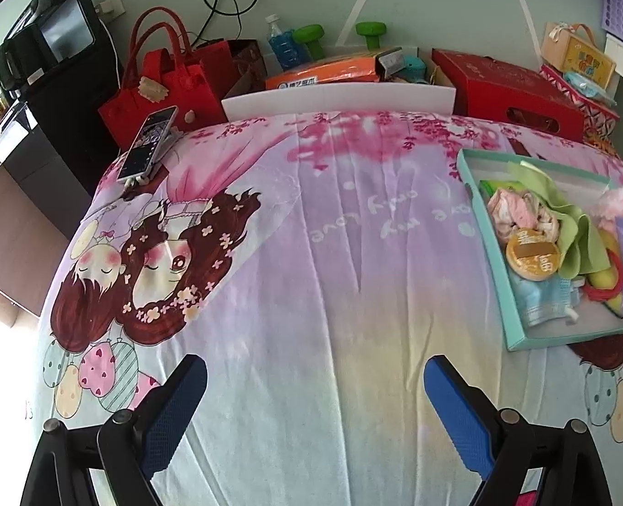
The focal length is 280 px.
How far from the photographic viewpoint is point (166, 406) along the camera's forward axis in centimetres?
7.1

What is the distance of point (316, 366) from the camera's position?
0.648 ft

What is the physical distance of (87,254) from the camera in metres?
0.292

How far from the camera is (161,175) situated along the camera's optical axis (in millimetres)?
387

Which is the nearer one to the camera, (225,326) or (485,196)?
(225,326)

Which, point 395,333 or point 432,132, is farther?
point 432,132

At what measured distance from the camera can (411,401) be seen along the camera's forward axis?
6.74 inches

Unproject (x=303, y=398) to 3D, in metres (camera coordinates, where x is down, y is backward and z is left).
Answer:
(0.105, -0.185, 0.006)

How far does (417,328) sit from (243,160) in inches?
11.83

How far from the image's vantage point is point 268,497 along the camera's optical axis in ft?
0.469

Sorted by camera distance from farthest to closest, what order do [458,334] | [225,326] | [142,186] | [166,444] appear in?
[142,186], [225,326], [458,334], [166,444]

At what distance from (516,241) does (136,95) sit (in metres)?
0.668

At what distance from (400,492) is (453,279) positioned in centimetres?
17.7

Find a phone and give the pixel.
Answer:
[148, 144]

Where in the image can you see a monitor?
(58, 34)

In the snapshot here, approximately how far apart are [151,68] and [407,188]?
0.523 meters

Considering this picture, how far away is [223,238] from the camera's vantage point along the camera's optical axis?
0.286 m

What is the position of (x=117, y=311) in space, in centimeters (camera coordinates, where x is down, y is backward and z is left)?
(5.9, -25.3, 21.6)

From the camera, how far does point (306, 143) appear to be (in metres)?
0.364
